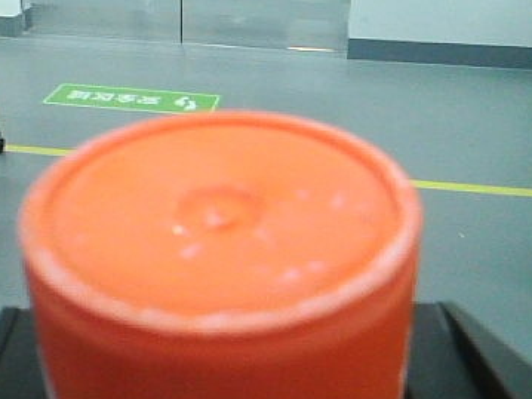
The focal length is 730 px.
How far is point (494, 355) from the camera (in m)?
0.088
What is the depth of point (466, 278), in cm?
203.8
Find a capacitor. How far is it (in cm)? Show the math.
Position in the image: (220, 267)
Endpoints: (34, 322), (412, 322)
Span in the image = 412 - 34 = 378 px
True span ≈ 4.0 cm
Depth = focal length · true span / span in the image = 730 · 4.0 / 378 = 7.7 cm
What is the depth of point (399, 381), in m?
0.080
